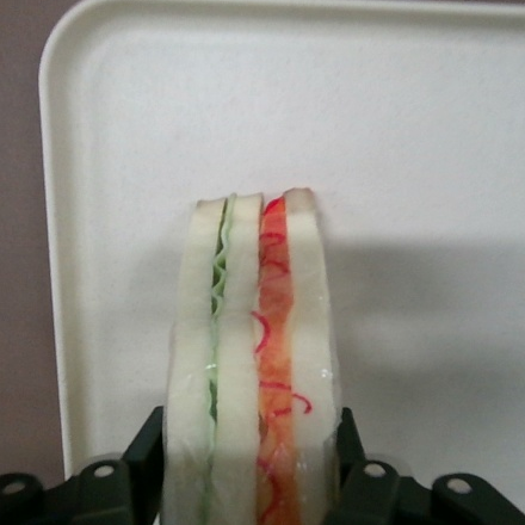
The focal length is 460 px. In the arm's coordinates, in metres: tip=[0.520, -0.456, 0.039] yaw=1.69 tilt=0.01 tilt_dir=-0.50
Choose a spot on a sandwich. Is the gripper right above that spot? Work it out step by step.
Sandwich: at (258, 332)
Going straight down, the gripper lands at: (255, 427)
Error right in the image ≈ 0.003 m
Error up in the image ≈ 0.041 m
Image right, in the arm's axes = (cos(yaw), sin(yaw)) = (cos(1.69), sin(1.69)) = (-0.119, 0.993)
Image up, in the arm's axes = (-sin(yaw), cos(yaw)) = (-0.993, -0.119)
Move = error right × image right + error up × image up = 0.003 × (-0.119, 0.993) + 0.041 × (-0.993, -0.119) = (-0.041, -0.002) m
Goal = tip + move = (0.520, -0.456) + (-0.041, -0.002) = (0.479, -0.458) m
Length of the move = √((-0.041)² + (-0.002)²) = 0.041 m
Lined up (within 0.02 m)? 0.041 ≥ 0.02, so no
